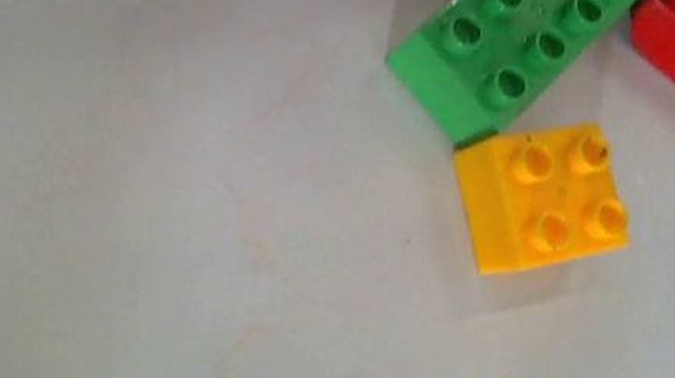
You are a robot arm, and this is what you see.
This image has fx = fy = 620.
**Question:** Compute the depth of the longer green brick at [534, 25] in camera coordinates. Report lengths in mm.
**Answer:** The depth is 151 mm.

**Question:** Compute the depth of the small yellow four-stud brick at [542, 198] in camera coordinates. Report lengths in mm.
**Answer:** The depth is 142 mm.

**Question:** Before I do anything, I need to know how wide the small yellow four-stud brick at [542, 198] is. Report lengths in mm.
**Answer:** Close to 36 mm.

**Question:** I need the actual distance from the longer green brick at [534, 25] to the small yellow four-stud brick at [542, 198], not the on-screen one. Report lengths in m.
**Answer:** I'd say 0.043 m.

